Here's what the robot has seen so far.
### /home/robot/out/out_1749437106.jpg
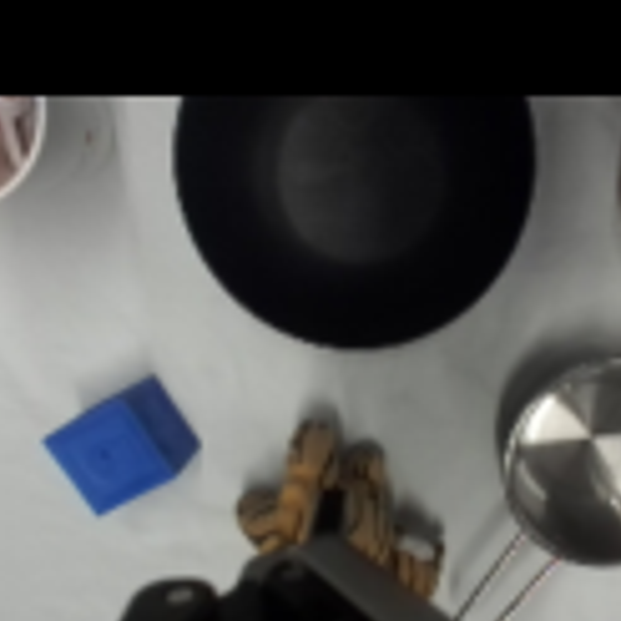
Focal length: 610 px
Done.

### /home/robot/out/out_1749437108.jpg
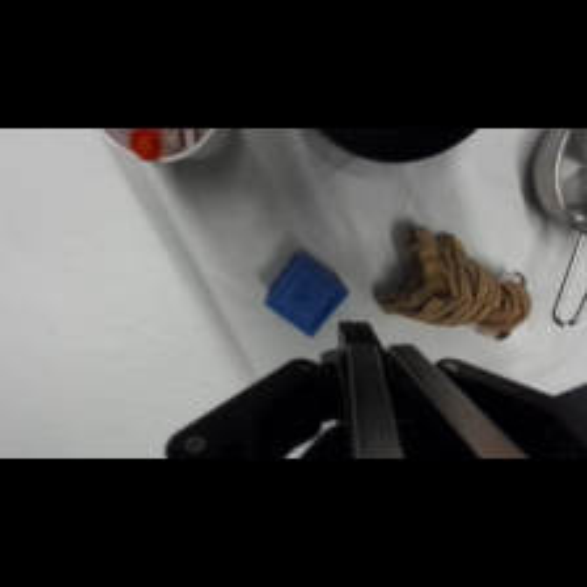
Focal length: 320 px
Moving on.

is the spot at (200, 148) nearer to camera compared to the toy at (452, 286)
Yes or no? Yes
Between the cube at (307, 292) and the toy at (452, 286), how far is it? Roughly 119 mm
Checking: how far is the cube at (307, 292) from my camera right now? Roughly 283 mm
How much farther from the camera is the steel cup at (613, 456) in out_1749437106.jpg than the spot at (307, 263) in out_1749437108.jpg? 84 mm
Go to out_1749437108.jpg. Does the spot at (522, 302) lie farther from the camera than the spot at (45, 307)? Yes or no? No
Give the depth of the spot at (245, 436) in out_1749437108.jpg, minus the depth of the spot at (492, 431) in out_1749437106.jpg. -303 mm
